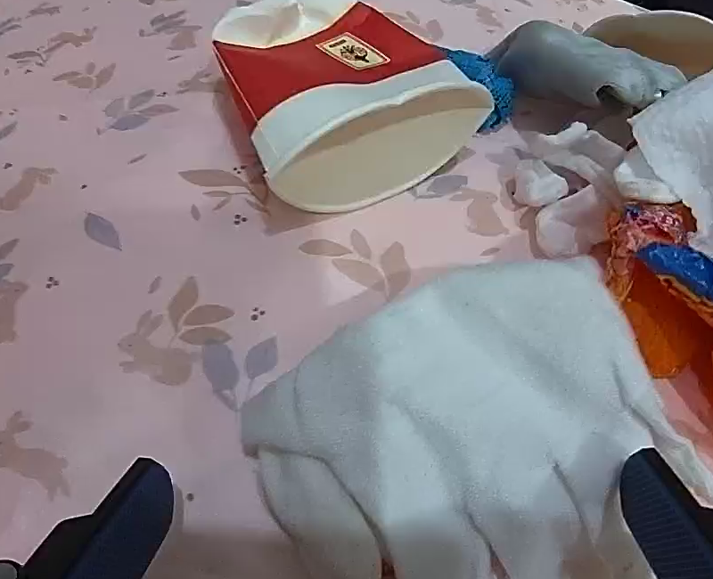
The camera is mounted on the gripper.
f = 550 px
Between pixel x=225, y=387 and pixel x=70, y=258, what's the distance? Measure in cm. No need to be exact.
=> 7 cm.
Find the depth of pixel x=231, y=28. Measure in cm. No need to be exact.
=> 18 cm.
Which is nearer to the camera, would you say: pixel x=387, y=8 or pixel x=339, y=35?
=> Pixel x=339, y=35.
Range to pixel x=225, y=387? Measure in cm. No need to be exact.
=> 14 cm.
Which of pixel x=438, y=180 or pixel x=70, y=258 is the shorter distance from the camera?
=> Pixel x=70, y=258.
What is the Euclidean distance between pixel x=438, y=180 and pixel x=387, y=8? Measure in cm. No need to be exact.
=> 13 cm.
Pixel x=481, y=63 closer than 30 cm to the lens?
=> Yes.
